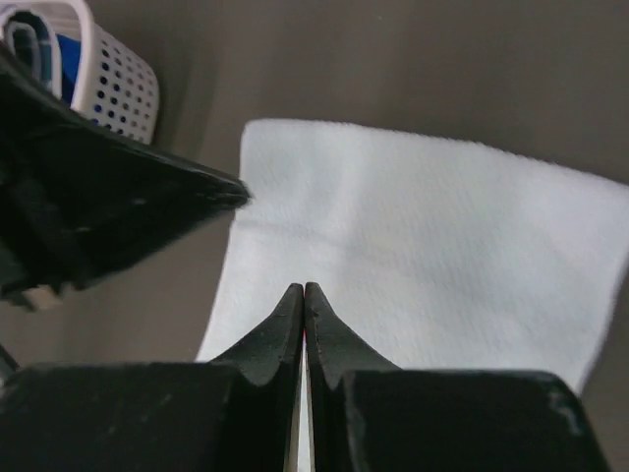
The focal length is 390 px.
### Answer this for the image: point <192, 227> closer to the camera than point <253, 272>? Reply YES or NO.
YES

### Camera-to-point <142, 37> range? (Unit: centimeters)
40.7

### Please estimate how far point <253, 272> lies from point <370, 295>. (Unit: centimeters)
9.7

